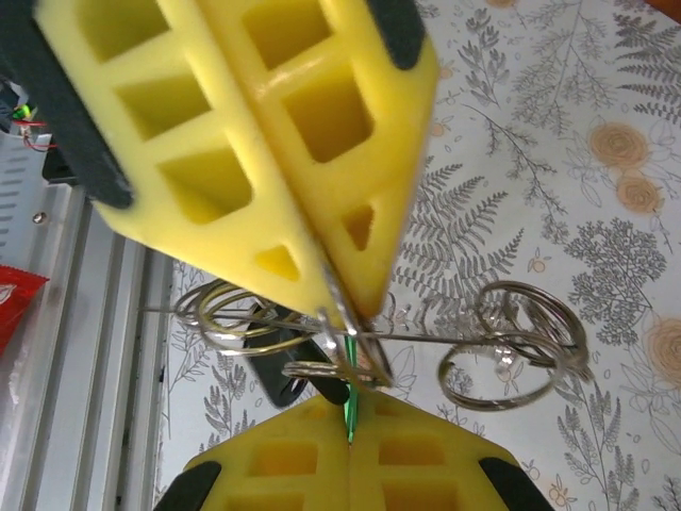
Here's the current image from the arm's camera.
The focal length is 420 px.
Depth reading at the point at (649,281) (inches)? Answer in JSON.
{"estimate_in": 10.0}
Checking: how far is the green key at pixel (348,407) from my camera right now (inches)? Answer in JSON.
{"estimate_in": 3.2}
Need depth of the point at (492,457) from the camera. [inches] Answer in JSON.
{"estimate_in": 2.5}
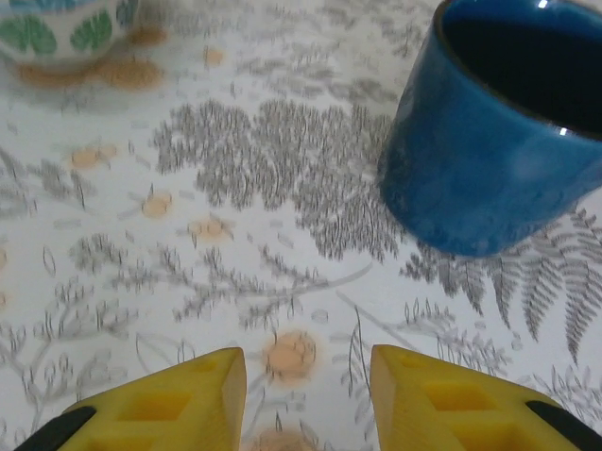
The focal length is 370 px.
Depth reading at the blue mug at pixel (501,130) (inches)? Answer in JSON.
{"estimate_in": 4.5}
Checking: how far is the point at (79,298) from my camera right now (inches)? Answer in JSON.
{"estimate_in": 5.8}
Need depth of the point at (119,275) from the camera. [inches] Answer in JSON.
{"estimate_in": 6.1}
